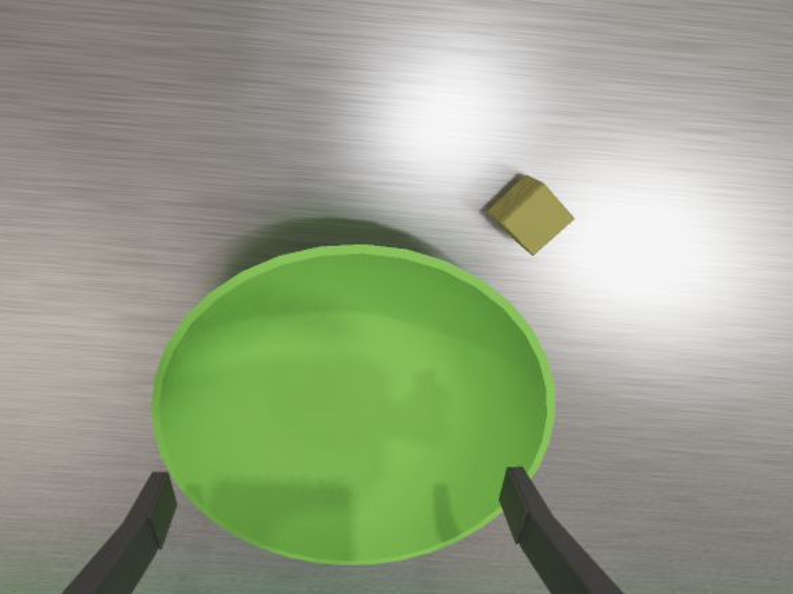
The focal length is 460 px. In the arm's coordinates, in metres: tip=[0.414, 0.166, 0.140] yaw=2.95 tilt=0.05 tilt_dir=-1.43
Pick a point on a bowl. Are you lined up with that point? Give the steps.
Bowl: at (351, 404)
Going straight down, the gripper lands at: (338, 369)
Error right in the picture ~ 0.006 m
Error up in the picture ~ -0.018 m
Picture right, in the arm's axes = (cos(yaw), sin(yaw)) = (cos(2.95), sin(2.95)) = (-0.982, 0.190)
Picture up, in the arm's axes = (-sin(yaw), cos(yaw)) = (-0.190, -0.982)
Move = error right * picture right + error up * picture up = 0.006 * (-0.982, 0.190) + (-0.018) * (-0.190, -0.982) = (-0.002, 0.019) m
Target = tip + move = (0.414, 0.166) + (-0.002, 0.019) = (0.412, 0.185) m
Distance to move = sqrt((-0.002)**2 + 0.019**2) = 0.019 m
Lined up (within 0.02 m)? 0.019 < 0.02, so yes
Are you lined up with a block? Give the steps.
Block: at (531, 214)
Going straight down, the gripper lands at: (338, 369)
Error right in the picture ~ 0.067 m
Error up in the picture ~ 0.071 m
Picture right, in the arm's axes = (cos(yaw), sin(yaw)) = (cos(2.95), sin(2.95)) = (-0.982, 0.190)
Picture up, in the arm's axes = (-sin(yaw), cos(yaw)) = (-0.190, -0.982)
Move = error right * picture right + error up * picture up = 0.067 * (-0.982, 0.190) + 0.071 * (-0.190, -0.982) = (-0.079, -0.057) m
Target = tip + move = (0.414, 0.166) + (-0.079, -0.057) = (0.335, 0.109) m
Distance to move = sqrt((-0.079)**2 + (-0.057)**2) = 0.097 m
Lined up (within 0.02 m)? 0.097 >= 0.02, so no
